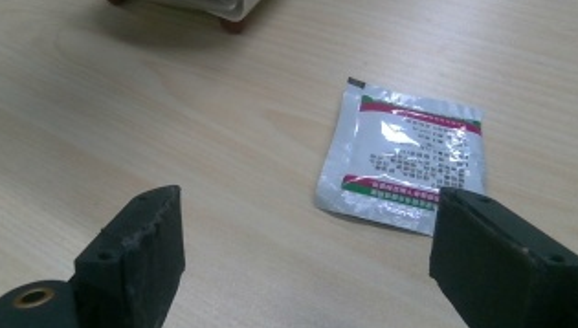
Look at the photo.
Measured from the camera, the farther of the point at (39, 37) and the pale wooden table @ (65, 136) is the point at (39, 37).
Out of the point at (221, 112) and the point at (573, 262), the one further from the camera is the point at (221, 112).
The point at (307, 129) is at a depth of 19.7 centimetres.
